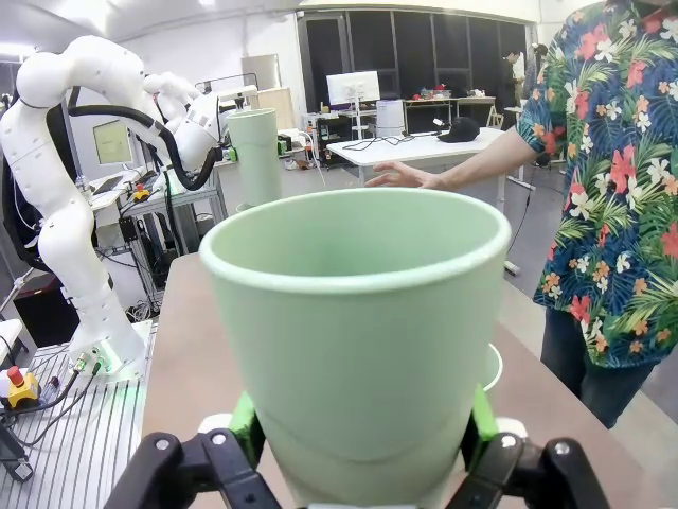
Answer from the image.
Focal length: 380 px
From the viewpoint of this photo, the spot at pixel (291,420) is 0.09 meters away.
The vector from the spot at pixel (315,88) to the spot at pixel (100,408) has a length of 5.82 meters.
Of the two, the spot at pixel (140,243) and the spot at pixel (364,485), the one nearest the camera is the spot at pixel (364,485).
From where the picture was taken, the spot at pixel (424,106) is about 5.92 meters away.
